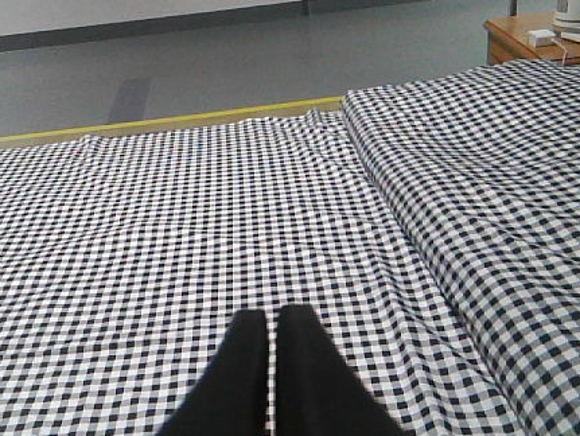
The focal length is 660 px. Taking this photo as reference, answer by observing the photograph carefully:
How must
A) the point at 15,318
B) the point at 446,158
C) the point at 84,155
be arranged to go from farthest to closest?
1. the point at 84,155
2. the point at 446,158
3. the point at 15,318

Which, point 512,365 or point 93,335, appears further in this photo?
point 93,335

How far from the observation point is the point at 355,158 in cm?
130.1

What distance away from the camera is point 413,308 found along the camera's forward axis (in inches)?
28.36

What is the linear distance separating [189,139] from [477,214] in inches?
30.11

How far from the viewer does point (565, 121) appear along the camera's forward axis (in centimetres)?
116.6

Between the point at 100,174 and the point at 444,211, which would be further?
the point at 100,174

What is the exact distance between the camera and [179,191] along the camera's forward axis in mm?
1224

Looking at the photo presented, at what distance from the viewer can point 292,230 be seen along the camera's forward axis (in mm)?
1054

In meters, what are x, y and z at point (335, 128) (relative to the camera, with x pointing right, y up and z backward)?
(0.100, 0.197, -1.462)

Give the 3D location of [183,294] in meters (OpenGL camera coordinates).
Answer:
(-0.146, -0.105, -0.920)

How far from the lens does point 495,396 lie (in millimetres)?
713

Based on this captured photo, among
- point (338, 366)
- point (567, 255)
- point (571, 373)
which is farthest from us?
point (567, 255)

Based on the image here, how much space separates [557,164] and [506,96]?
0.330 m

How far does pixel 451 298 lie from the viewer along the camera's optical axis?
0.838 m

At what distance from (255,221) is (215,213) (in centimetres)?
8.0

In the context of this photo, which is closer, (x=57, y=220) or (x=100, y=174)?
(x=57, y=220)

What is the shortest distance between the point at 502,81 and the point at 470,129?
265 millimetres

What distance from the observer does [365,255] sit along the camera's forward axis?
97.0cm

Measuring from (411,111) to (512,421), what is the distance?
75.8 centimetres

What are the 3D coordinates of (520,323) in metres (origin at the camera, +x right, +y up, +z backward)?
(0.238, -0.109, -0.709)

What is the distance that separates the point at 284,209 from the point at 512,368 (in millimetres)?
515

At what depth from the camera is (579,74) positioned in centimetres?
137.7
